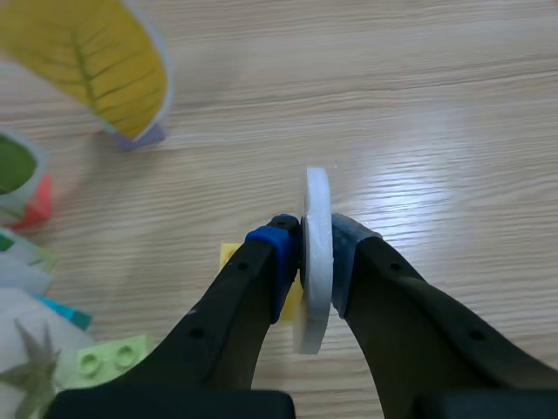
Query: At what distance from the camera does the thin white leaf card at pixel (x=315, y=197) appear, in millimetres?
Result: 127 millimetres
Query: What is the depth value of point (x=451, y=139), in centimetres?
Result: 22.9 centimetres
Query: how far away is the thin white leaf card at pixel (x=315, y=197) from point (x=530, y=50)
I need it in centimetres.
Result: 26.1 centimetres
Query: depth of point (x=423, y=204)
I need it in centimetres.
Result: 20.7 centimetres
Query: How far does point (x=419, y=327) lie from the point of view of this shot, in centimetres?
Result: 8.9 centimetres
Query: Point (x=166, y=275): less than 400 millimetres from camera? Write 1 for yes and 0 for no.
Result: 1
